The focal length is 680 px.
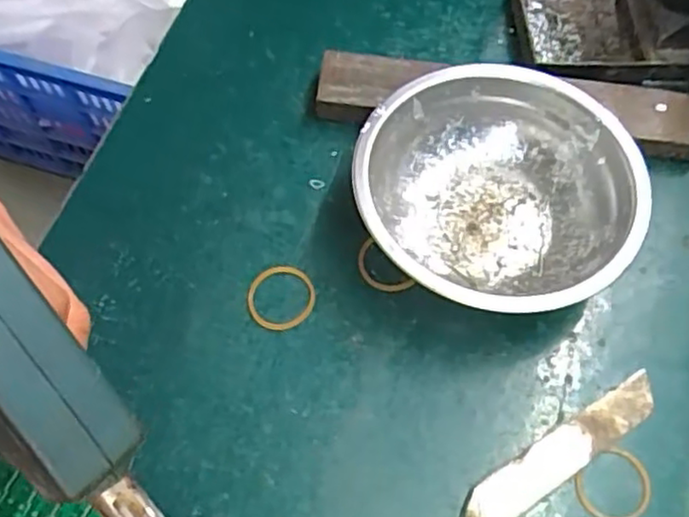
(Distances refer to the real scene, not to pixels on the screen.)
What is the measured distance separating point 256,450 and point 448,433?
0.269 ft

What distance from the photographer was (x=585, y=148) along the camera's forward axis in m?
0.328

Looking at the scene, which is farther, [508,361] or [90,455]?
[508,361]

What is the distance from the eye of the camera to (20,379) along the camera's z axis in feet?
0.577

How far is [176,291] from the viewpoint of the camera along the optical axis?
317 mm

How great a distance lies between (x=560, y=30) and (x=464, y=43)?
0.055 meters

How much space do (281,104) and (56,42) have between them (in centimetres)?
66.2

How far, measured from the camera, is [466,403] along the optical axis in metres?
0.297

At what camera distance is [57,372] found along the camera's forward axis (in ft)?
0.597

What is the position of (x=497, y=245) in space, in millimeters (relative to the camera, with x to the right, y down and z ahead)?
(74, -6, 329)

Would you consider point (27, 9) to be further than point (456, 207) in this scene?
Yes

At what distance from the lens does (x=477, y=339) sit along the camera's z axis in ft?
1.023

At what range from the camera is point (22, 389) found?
176 mm

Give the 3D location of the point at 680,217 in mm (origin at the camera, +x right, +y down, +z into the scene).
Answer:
(169, -21, 340)

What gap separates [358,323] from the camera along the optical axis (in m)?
0.312

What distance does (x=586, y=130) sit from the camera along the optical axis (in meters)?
0.324

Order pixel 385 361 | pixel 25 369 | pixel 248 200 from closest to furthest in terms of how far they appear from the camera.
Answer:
pixel 25 369 → pixel 385 361 → pixel 248 200

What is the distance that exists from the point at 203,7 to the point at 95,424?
0.282 meters

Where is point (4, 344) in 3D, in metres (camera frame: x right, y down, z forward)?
(-0.087, 0.022, 0.176)

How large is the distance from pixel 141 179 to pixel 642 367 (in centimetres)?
25.5

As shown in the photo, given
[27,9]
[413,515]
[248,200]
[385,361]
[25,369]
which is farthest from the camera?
[27,9]

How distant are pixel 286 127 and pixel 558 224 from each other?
0.148 m

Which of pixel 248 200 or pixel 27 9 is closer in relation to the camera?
pixel 248 200
